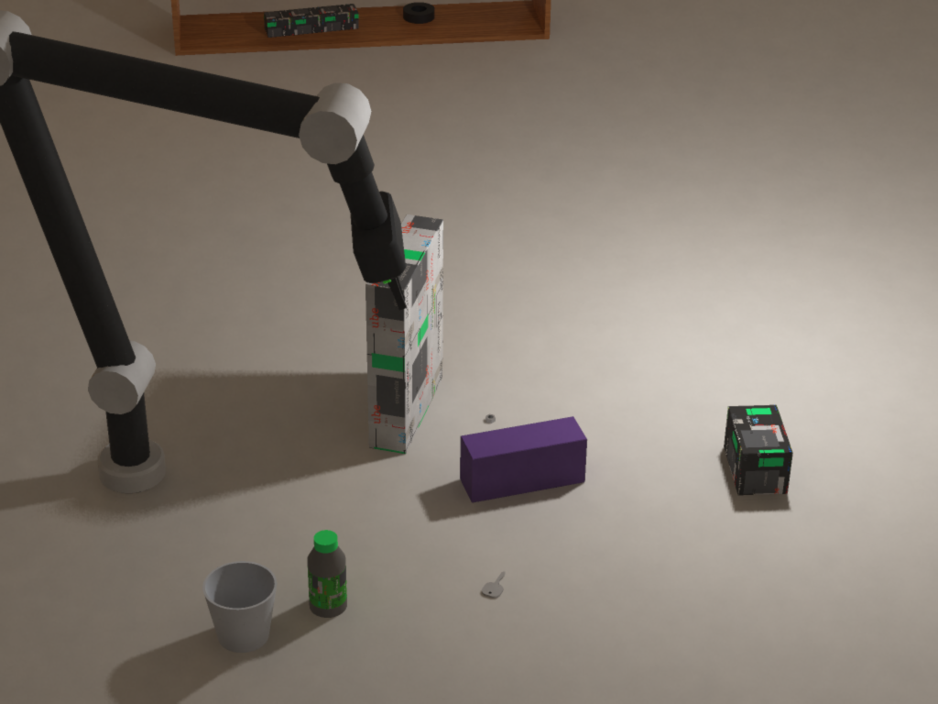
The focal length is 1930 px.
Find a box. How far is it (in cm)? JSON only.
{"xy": [406, 339], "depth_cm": 265.3}
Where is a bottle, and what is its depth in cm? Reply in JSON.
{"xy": [327, 576], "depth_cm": 242.7}
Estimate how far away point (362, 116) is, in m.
2.29
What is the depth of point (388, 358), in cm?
266.9
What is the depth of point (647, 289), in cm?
313.0
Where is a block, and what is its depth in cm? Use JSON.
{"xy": [522, 458], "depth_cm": 264.6}
